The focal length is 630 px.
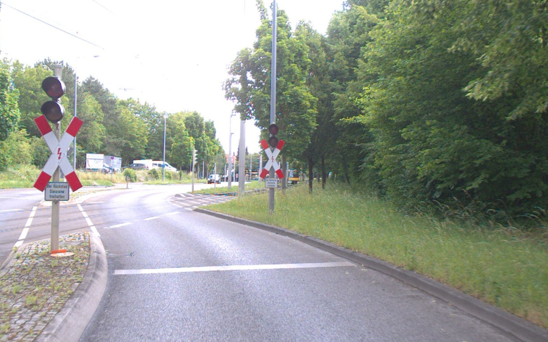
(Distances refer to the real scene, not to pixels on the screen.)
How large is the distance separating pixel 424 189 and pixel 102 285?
1485 centimetres

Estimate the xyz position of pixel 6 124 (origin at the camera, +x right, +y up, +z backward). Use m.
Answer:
(-16.20, 2.66, -37.92)

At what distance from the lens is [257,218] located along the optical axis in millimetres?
19552

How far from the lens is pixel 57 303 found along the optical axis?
22.1 feet

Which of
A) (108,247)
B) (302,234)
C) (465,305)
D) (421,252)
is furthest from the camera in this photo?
(302,234)

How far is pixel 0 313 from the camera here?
6162mm

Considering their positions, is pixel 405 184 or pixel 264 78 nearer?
pixel 405 184

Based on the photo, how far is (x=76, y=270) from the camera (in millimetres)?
9124

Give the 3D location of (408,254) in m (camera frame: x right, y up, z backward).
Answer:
(2.11, -1.25, -10.03)

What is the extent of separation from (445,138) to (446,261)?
24.7 feet

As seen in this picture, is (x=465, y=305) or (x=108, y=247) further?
(x=108, y=247)

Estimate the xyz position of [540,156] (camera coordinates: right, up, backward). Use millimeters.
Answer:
(6305, 316, -15141)

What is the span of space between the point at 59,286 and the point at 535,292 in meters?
5.55

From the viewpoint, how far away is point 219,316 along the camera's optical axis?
6863 millimetres

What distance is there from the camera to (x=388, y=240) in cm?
1183

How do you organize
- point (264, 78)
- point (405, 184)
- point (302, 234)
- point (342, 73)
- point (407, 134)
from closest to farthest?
point (302, 234) < point (407, 134) < point (405, 184) < point (264, 78) < point (342, 73)

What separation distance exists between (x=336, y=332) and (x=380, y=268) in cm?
404

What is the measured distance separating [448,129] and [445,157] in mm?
765

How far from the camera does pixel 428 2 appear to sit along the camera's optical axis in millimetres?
8007

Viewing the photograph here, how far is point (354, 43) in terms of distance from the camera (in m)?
38.2

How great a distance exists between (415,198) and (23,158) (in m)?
45.0

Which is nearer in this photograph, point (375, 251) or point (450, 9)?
point (450, 9)

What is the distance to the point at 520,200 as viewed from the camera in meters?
16.8
